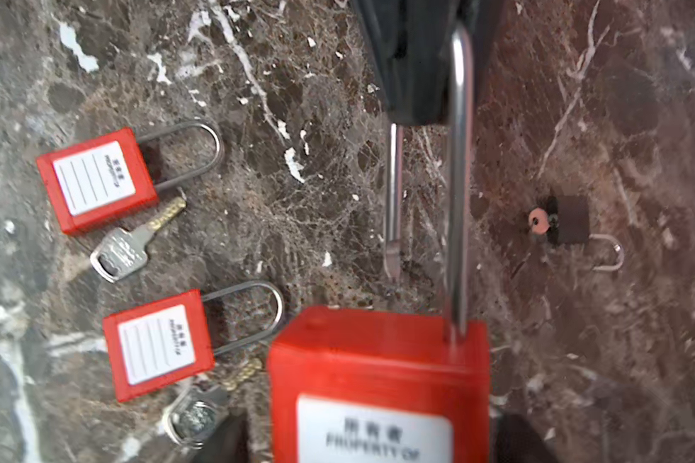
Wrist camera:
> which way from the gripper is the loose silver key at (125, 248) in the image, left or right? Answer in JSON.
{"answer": "left"}
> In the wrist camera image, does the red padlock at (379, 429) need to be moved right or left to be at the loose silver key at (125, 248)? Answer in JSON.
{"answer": "left"}
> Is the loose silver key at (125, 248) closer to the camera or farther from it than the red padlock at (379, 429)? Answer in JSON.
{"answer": "farther"}
